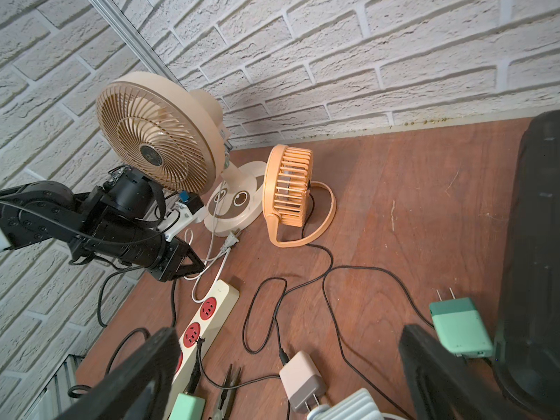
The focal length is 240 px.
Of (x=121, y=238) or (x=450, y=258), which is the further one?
(x=121, y=238)

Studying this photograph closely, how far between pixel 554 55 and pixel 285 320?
0.499 m

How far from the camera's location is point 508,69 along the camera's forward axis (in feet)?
1.053

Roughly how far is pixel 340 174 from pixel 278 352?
314 mm

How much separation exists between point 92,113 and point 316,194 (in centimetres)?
62.8

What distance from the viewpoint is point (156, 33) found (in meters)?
0.620

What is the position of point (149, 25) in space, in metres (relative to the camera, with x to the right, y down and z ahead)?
(-0.333, -0.441, 0.614)

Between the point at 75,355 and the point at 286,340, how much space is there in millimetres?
657

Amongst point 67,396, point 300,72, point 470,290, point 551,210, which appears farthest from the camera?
point 67,396

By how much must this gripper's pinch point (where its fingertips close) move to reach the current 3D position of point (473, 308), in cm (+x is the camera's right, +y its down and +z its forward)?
(17.6, 3.6, 11.8)

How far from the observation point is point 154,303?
1.926 feet

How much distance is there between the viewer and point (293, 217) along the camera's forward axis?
37.0 cm

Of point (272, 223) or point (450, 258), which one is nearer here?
point (450, 258)

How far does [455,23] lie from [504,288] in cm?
33.6

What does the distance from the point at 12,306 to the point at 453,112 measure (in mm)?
1001

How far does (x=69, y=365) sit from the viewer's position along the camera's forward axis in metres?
0.639

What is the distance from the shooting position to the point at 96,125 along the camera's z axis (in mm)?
651

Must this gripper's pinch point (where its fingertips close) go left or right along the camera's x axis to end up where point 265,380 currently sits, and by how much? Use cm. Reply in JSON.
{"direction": "left", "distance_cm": 2.4}

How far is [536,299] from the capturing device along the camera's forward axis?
0.165m

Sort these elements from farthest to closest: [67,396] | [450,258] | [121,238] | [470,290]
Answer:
1. [67,396]
2. [121,238]
3. [450,258]
4. [470,290]

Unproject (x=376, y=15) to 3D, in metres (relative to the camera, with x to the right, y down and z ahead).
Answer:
(0.150, -0.281, 0.353)

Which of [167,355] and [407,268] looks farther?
[407,268]

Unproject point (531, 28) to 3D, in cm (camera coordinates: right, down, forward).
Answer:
(32.3, -21.7, 28.3)

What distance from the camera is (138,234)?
1.299 ft

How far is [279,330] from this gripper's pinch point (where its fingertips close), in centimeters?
29.0

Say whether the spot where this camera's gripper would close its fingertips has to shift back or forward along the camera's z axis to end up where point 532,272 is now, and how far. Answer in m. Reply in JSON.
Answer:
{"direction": "forward", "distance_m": 0.078}

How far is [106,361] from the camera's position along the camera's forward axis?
1.858ft
